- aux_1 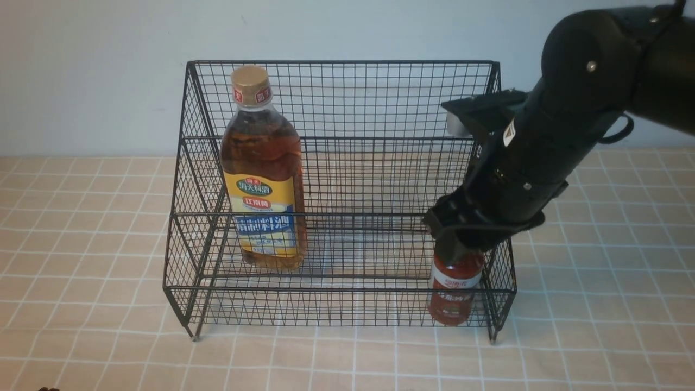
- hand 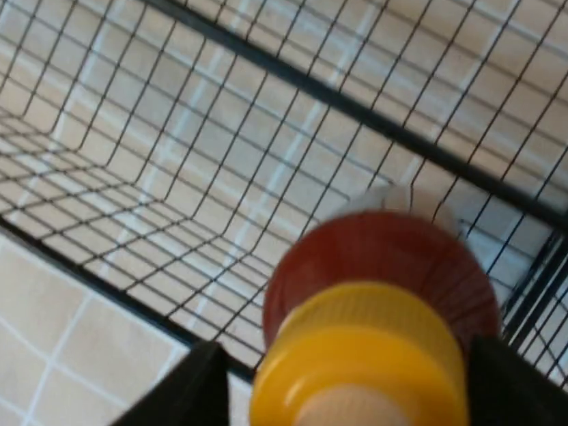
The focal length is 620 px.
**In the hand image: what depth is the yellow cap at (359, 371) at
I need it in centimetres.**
Approx. 8.7cm

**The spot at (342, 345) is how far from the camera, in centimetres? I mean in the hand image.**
Approx. 8.8cm

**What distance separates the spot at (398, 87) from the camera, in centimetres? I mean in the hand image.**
Approx. 27.4cm

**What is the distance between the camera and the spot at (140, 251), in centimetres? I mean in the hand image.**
Approx. 30.5cm

